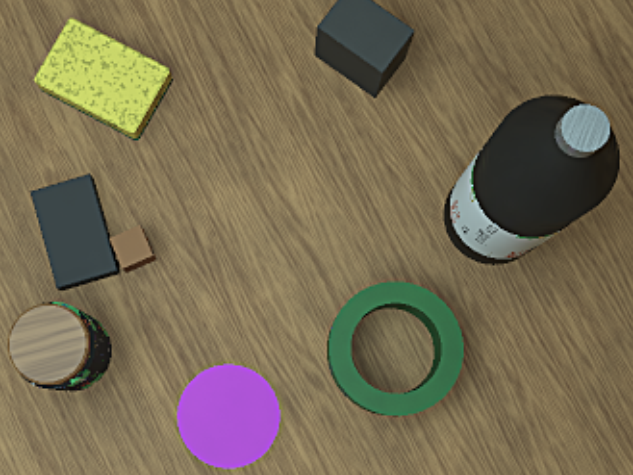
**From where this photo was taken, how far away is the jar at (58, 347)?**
87.9 cm

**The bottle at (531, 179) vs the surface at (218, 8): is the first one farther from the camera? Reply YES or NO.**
NO

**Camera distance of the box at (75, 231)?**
98.4 cm

